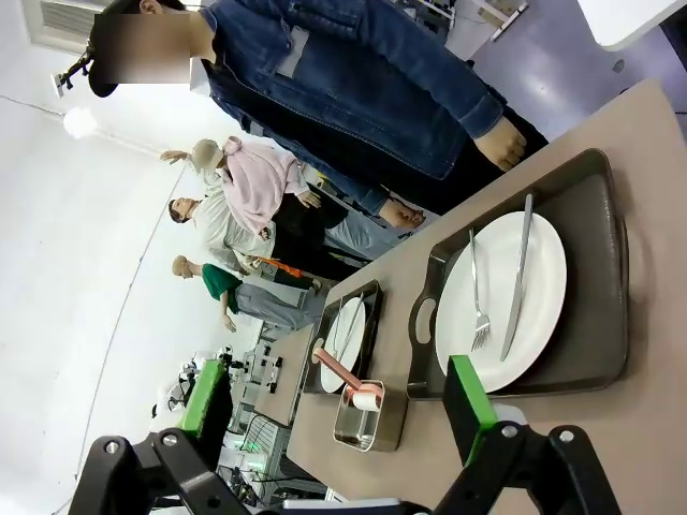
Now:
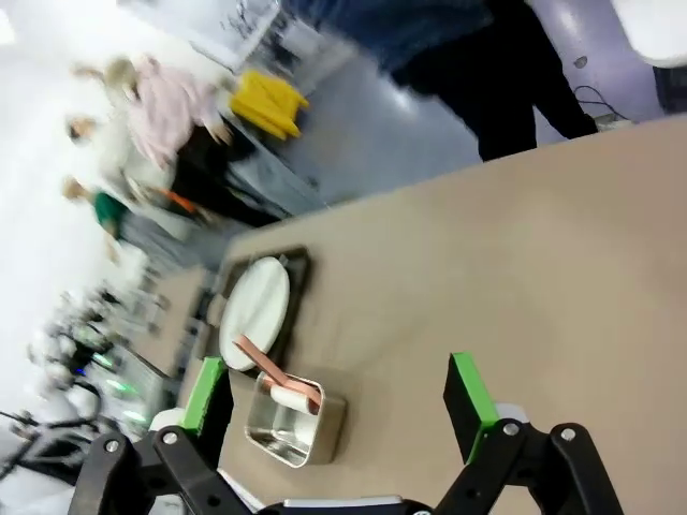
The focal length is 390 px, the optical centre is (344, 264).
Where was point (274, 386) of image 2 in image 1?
[354, 394]
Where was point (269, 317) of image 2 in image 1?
[354, 344]
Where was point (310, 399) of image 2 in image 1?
[377, 396]
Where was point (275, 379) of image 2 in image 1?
[353, 386]
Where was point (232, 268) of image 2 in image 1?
[326, 313]
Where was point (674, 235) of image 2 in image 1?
[631, 194]
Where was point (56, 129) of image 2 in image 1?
[162, 216]
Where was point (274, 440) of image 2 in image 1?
[358, 442]
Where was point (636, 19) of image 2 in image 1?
[595, 14]
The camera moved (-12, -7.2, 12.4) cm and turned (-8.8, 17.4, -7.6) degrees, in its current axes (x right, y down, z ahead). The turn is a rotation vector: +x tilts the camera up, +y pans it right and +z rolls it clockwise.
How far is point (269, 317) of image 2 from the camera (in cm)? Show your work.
In image 1: (354, 344)
Lens distortion: small
Without the rotation = (354, 344) rotated by (8.8, -17.4, 7.6) degrees = (227, 277)
Shift in x = 227 - 269 = -42 px
Pixels from centre = 227 - 344 = -117 px
Depth = (focal length * move right - pixels from centre * move ahead) / shift = (390 * (-12) - (-117) * 12.4) / (-42) = (-4680 - (-1450.8)) / (-42) = -3229.2 / (-42) = 76.9 cm
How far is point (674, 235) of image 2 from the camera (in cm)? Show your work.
In image 1: (631, 194)
Lens distortion: too large to triangulate
Estimated depth: about 29.4 cm
